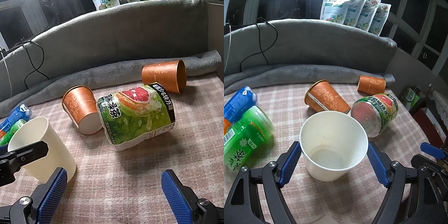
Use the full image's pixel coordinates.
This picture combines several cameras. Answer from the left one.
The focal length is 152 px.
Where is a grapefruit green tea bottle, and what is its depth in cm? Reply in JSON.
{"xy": [136, 116], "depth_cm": 18.4}
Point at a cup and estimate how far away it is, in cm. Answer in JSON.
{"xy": [56, 158], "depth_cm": 18.8}
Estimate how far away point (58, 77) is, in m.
0.413
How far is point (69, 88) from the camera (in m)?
0.395
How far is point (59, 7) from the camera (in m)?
0.800
